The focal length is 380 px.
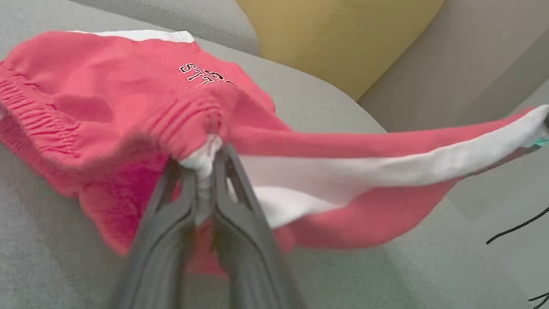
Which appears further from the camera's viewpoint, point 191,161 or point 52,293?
point 52,293

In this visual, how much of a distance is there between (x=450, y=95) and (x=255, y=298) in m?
0.939

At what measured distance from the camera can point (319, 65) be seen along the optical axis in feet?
2.719

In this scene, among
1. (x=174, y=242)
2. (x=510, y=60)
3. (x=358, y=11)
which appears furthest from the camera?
(x=510, y=60)

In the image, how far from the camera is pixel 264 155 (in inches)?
5.24

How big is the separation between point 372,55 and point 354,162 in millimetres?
790

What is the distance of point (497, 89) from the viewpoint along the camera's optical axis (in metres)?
0.894

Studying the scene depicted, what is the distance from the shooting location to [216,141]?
0.097 meters

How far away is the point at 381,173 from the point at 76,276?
145mm

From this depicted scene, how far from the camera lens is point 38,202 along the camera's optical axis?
6.96 inches

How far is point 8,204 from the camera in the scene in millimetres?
166

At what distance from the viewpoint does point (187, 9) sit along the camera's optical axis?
620 mm

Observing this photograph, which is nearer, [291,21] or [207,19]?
[207,19]

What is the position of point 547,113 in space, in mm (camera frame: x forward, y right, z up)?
(262, 168, 27)

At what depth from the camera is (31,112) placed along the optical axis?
15.7 cm

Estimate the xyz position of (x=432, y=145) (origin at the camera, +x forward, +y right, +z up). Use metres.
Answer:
(0.186, 0.071, 0.005)

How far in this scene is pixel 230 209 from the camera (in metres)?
0.082

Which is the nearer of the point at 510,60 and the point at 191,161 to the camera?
the point at 191,161

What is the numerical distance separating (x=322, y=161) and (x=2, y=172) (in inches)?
6.26

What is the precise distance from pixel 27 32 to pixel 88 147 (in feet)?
0.617

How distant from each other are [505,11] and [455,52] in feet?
0.395

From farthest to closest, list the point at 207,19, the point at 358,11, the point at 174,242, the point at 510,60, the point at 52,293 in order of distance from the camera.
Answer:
the point at 510,60, the point at 358,11, the point at 207,19, the point at 52,293, the point at 174,242

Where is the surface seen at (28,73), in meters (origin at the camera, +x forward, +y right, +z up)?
(0.171, -0.125, 0.041)
